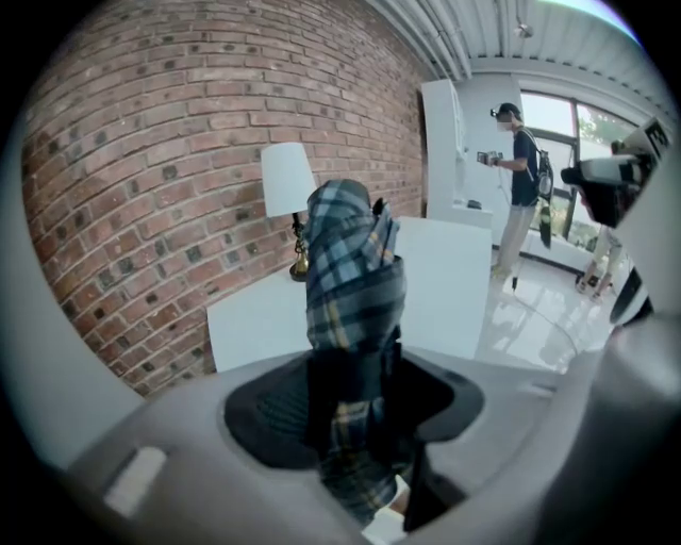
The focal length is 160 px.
What margin of depth does the spot at [218, 183] have over the spot at [329, 236]? A rough figure will do.
10 in.
What margin of depth does the spot at [477, 231] have over the folded blue plaid umbrella @ [350, 278]? A rough figure will do.
25 in.
What margin of depth does the spot at [416, 129] have over the spot at [222, 204]? A rough figure will do.
26 in.
